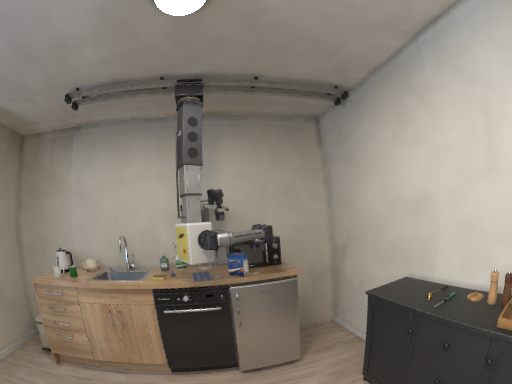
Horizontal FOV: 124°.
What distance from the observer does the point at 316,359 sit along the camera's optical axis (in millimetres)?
1718

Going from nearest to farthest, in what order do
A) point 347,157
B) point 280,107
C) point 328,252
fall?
1. point 347,157
2. point 280,107
3. point 328,252

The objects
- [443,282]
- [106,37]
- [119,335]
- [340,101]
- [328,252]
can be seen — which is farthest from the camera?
[328,252]

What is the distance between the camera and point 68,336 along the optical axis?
1309mm

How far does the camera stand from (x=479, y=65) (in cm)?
75.0

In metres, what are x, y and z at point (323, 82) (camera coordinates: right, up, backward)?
(0.607, 0.984, -1.904)

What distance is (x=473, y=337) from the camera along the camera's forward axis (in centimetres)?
55.6

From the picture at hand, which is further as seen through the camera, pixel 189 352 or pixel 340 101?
pixel 340 101

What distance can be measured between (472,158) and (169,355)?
2.557 m

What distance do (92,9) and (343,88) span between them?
6.937ft

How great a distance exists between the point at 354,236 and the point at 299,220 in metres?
0.634

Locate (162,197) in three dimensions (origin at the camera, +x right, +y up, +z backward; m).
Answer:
(-0.942, -0.055, -2.249)

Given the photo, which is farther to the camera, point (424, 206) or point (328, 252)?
point (328, 252)

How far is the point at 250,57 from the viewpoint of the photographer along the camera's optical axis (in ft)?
4.977

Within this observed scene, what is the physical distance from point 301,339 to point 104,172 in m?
2.740

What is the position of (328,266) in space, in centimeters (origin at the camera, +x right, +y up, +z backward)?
(84.1, -86.4, -255.5)

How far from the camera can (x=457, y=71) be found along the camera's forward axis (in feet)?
2.998

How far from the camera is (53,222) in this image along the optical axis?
1.919 metres

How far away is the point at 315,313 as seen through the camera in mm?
2453

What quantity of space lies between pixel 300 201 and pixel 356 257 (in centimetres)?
86.2

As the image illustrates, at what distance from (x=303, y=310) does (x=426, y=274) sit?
60.24 inches

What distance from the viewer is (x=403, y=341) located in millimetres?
983

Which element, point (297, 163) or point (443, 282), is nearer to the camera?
point (443, 282)
